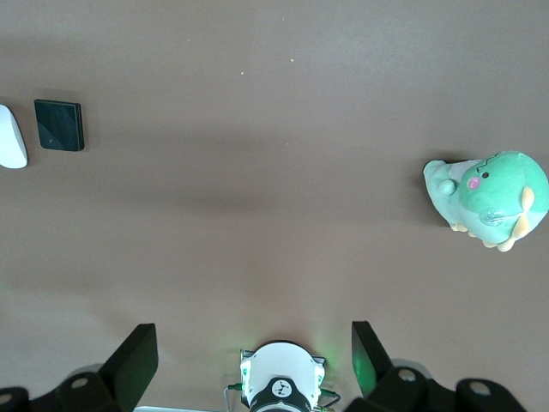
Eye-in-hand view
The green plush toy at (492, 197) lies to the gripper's right.
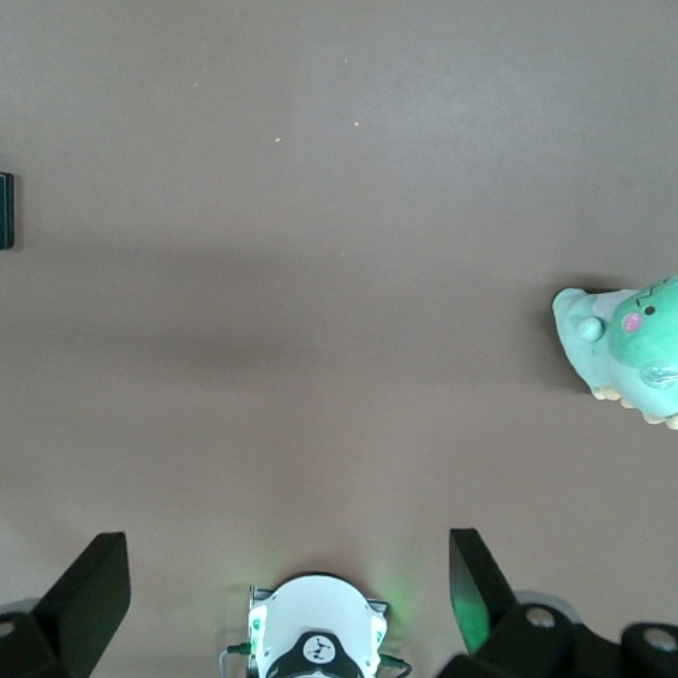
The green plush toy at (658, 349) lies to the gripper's right.
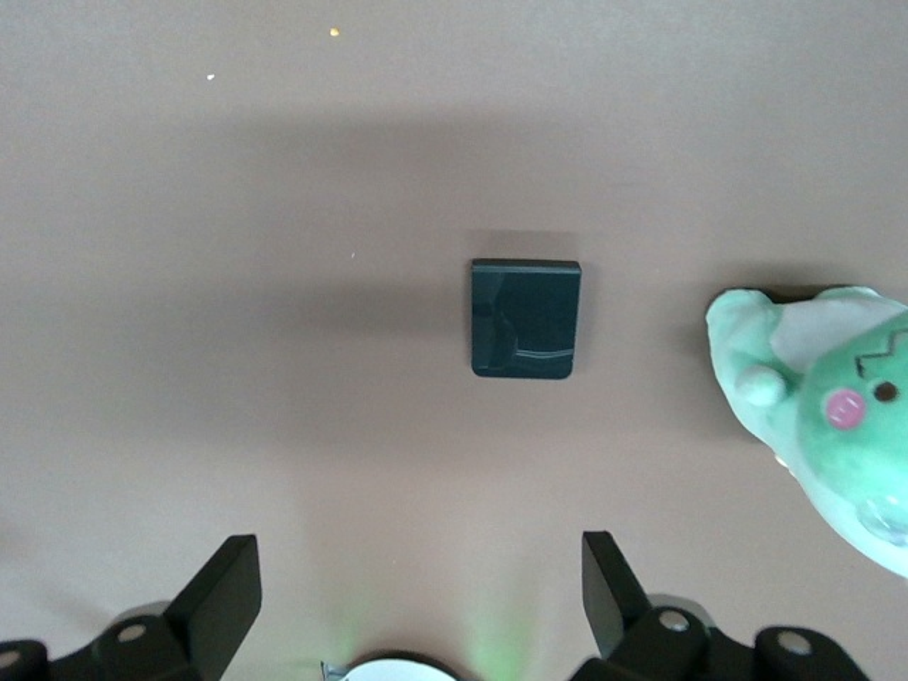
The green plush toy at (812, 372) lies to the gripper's right.
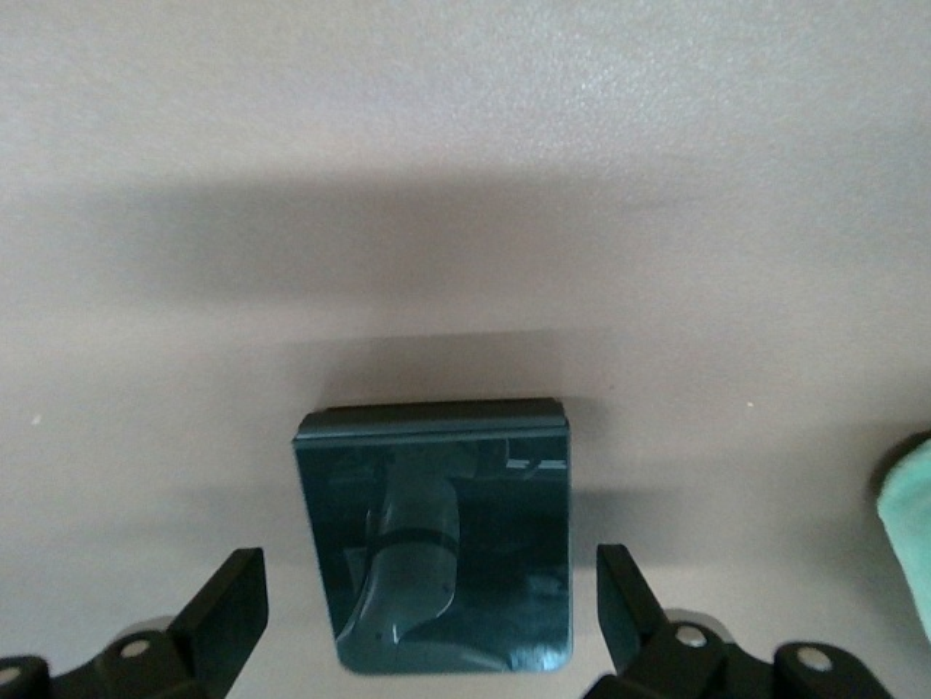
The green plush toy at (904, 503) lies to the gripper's right.
